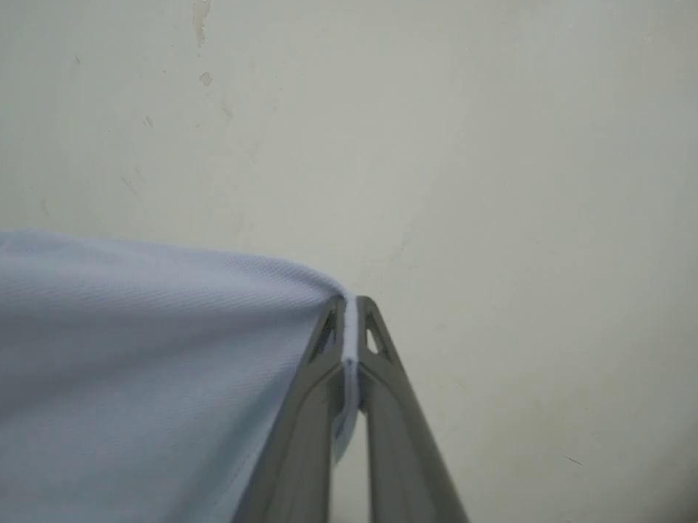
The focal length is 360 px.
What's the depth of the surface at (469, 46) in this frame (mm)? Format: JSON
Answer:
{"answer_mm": 455}
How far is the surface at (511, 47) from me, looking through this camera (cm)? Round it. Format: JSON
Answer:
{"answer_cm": 45}
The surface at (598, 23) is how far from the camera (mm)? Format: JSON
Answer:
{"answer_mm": 438}
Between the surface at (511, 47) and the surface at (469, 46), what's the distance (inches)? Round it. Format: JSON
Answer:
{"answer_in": 2}
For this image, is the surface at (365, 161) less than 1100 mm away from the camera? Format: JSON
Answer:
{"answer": true}
